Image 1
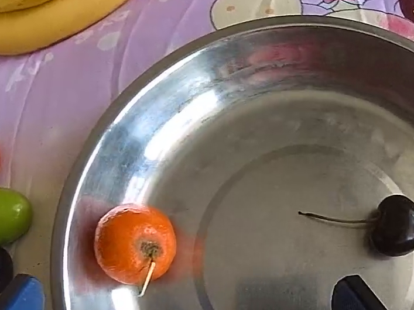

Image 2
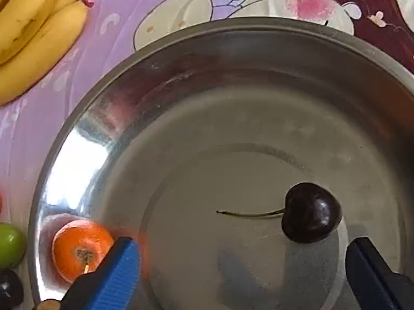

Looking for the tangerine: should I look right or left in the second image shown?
left
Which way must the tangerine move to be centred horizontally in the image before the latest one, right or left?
right
